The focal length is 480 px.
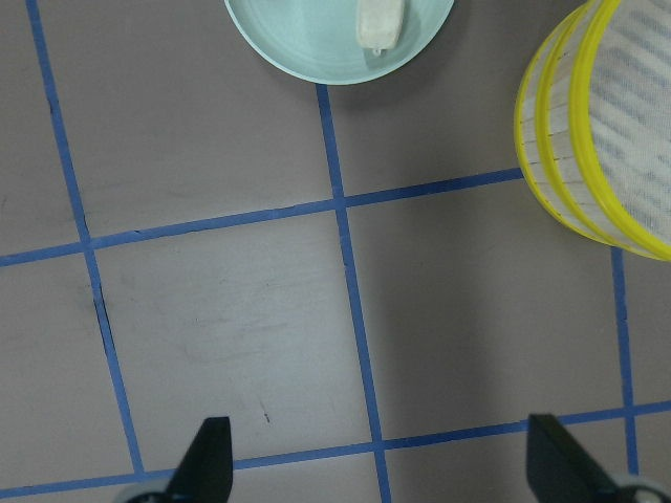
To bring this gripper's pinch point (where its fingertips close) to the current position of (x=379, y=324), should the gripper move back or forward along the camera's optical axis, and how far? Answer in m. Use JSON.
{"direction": "forward", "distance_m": 0.294}

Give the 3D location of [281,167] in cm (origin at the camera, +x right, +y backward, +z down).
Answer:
(-5.3, -43.9, -7.6)

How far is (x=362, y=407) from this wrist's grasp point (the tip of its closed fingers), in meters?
0.319

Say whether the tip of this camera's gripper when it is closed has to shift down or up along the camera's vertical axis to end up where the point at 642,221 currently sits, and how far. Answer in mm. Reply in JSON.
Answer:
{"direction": "up", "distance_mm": 79}

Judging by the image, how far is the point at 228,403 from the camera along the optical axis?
47.1 centimetres

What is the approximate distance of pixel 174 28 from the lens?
0.425m

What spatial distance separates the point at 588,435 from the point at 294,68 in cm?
43.4

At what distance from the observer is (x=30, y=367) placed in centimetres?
47.3

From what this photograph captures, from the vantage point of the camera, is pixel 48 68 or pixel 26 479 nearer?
pixel 48 68

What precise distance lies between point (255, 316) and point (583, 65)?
13.08 inches

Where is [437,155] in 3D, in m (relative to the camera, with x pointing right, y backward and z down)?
(0.087, -0.432, -0.085)

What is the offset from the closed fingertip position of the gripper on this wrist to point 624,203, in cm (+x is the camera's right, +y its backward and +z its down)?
(18.9, -18.1, -9.2)

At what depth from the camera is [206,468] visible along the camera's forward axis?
4.72 inches

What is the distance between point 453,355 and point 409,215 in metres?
0.139

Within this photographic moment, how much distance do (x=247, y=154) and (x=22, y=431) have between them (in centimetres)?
35.9

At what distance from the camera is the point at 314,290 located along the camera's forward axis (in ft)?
1.485

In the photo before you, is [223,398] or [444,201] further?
[223,398]

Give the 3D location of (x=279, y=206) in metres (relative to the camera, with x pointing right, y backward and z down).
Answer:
(-0.056, -0.444, -0.040)

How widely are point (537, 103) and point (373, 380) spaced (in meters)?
0.281

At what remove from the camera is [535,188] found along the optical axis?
418 mm

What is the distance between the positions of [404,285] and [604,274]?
0.595ft

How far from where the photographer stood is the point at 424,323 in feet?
1.486

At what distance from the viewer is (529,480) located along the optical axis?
145mm

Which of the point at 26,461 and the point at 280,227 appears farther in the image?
the point at 26,461

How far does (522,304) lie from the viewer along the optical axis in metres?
0.447
